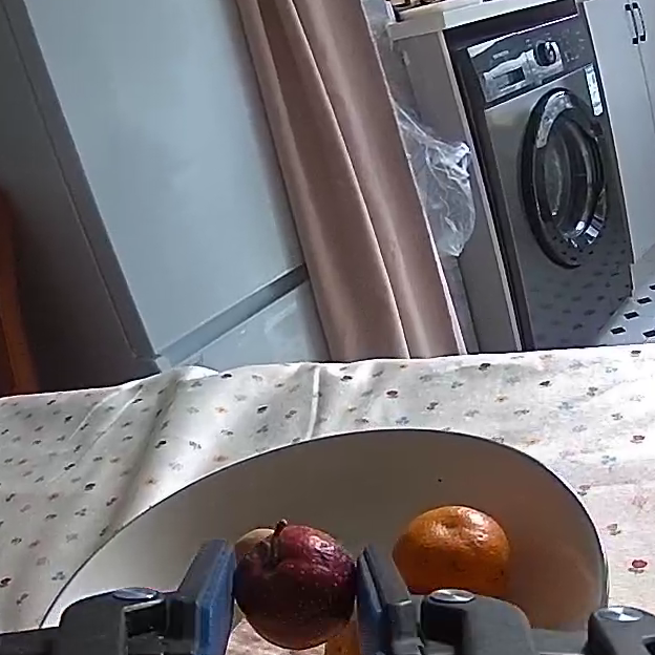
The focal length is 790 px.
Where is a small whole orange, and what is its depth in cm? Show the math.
Location: (448, 549)
Opposite edges: (394, 546), (510, 552)
Size in pixels = sqrt((510 - 394)^2 + (552 - 546)^2) = 116 px
Physical size: about 4.0 cm
Depth = focal length * physical size / size in pixels = 790 * 4.0 / 116 = 27.2 cm
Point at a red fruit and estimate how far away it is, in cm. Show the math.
Location: (291, 587)
Opposite edges: (256, 546), (338, 628)
Size in pixels = sqrt((338 - 256)^2 + (628 - 546)^2) = 116 px
Physical size: about 2.0 cm
Depth = focal length * physical size / size in pixels = 790 * 2.0 / 116 = 13.6 cm
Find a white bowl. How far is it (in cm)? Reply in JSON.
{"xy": [361, 483], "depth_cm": 33.5}
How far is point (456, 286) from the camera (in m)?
1.605
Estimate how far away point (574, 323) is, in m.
1.880
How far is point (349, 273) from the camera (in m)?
1.305
